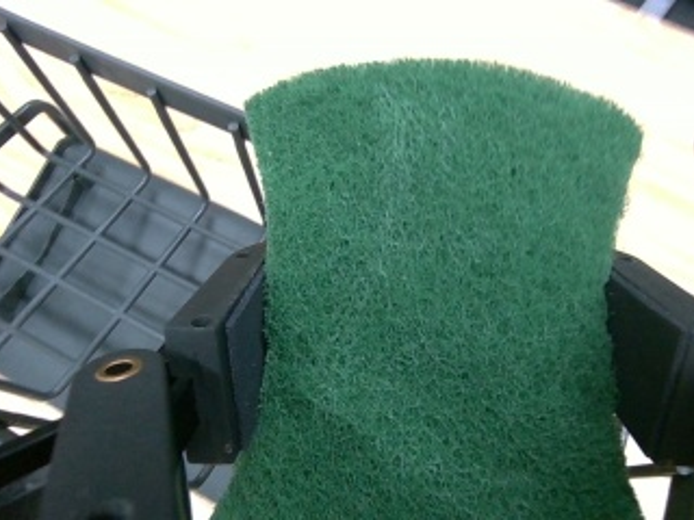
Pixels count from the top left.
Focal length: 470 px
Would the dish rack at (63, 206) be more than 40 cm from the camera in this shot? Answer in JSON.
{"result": false}

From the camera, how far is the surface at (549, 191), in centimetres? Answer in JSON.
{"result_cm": 7.4}

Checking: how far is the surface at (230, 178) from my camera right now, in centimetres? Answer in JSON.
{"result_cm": 24.0}

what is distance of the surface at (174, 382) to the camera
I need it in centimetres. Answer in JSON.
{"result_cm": 7.0}

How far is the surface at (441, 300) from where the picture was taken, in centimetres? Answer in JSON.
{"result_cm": 7.3}

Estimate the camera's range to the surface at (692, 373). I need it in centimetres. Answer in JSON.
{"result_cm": 6.3}

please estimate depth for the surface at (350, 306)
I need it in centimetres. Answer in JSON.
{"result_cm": 7.5}

